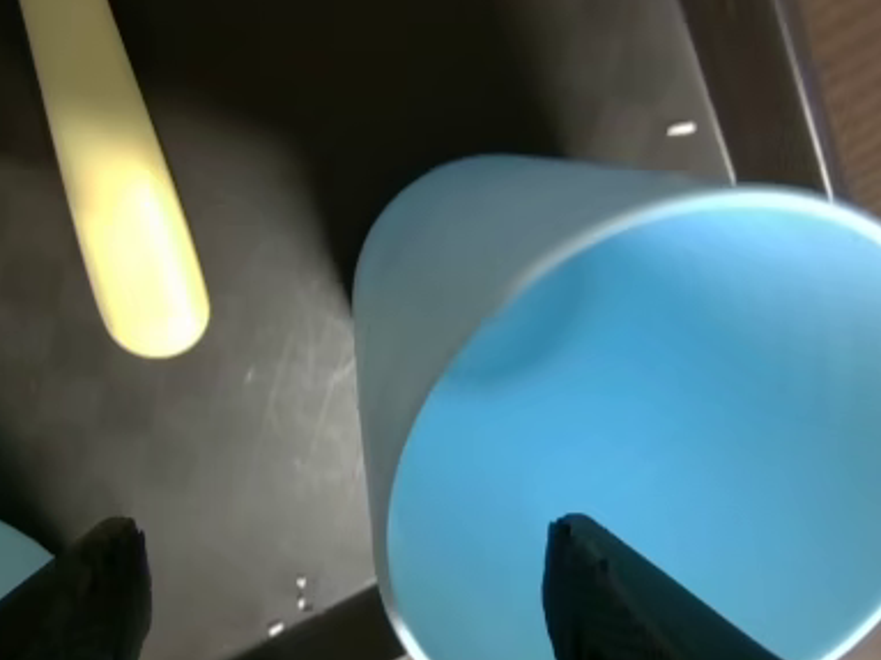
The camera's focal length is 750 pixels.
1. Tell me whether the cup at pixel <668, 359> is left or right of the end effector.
Right
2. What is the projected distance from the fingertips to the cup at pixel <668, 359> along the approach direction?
4.4 cm
